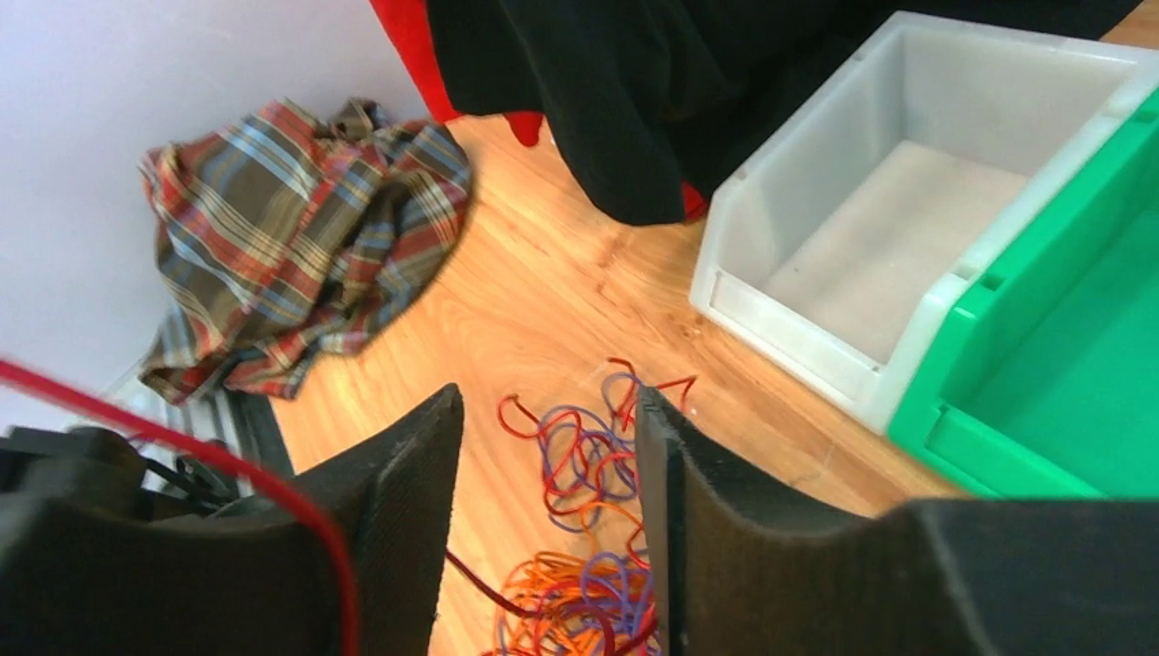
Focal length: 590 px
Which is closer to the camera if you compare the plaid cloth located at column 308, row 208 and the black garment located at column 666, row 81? the black garment
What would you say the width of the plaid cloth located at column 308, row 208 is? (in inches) 10 inches
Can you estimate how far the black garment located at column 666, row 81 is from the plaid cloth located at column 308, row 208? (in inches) 13 inches
